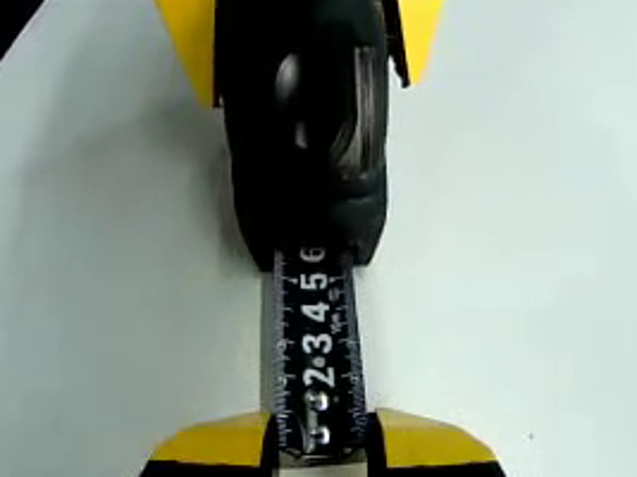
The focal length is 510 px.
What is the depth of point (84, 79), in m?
0.239
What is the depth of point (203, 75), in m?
0.147
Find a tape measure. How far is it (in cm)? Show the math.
Position in the image: (316, 344)
Opposite edges: (273, 359), (358, 351)
Size in the image = √((358 − 273)² + (359 − 351)²) = 85 px
True size ≈ 2.3 cm
Distance = focal length × true size ÷ size in the image = 510 × 2.3 ÷ 85 = 13.8 cm
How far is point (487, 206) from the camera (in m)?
0.175
